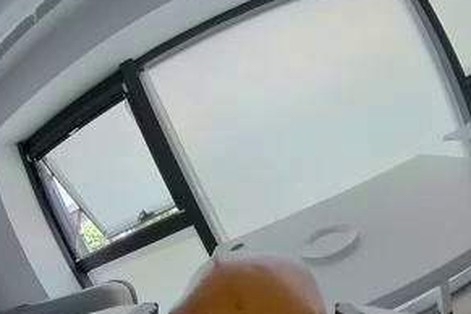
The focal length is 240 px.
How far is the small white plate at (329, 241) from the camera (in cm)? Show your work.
Real size ≈ 13.8 cm
Opposite edges: (301, 251), (357, 233)
Size in the image = √((357 - 301)² + (251 - 233)²) = 59 px
Depth = focal length × real size / size in the image = 240 × 13.8 / 59 = 56.1 cm
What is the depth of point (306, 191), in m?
1.255
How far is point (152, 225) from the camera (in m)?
1.230
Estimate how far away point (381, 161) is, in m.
1.217
